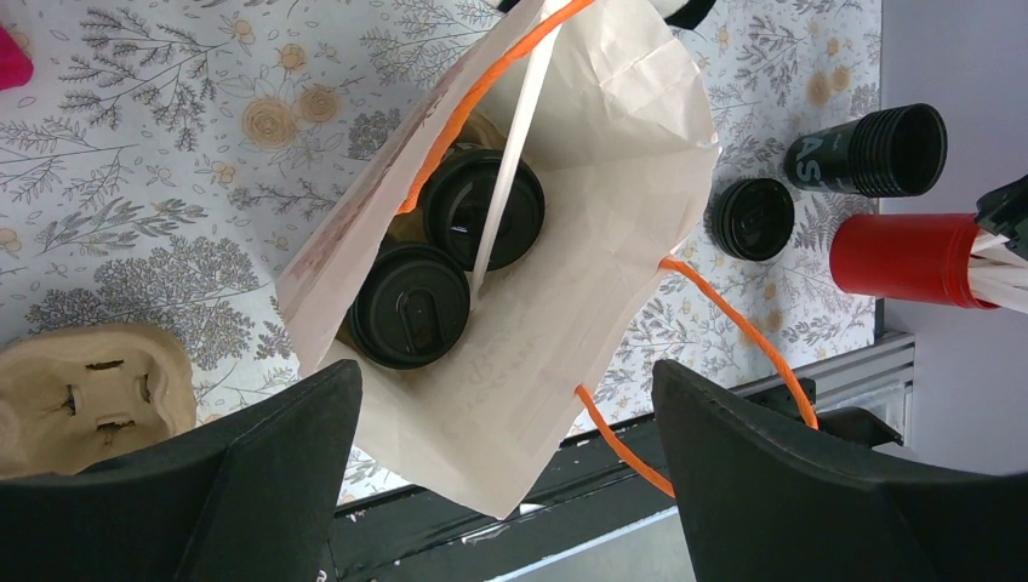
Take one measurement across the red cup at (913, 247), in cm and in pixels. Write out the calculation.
Actual span ≈ 10.0 cm
Endpoints: (913, 215), (913, 300)
Span in pixels = 300 - 215 = 85 px
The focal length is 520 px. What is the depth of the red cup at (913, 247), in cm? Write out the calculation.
Depth = focal length × actual span / span in pixels = 520 × 10.0 / 85 = 61.2 cm
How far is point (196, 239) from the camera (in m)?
0.40
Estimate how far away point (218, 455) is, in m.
0.08
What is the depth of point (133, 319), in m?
0.39
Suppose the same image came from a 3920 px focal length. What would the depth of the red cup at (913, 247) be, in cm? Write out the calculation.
Depth = focal length × actual span / span in pixels = 3920 × 10.0 / 85 = 461.2 cm
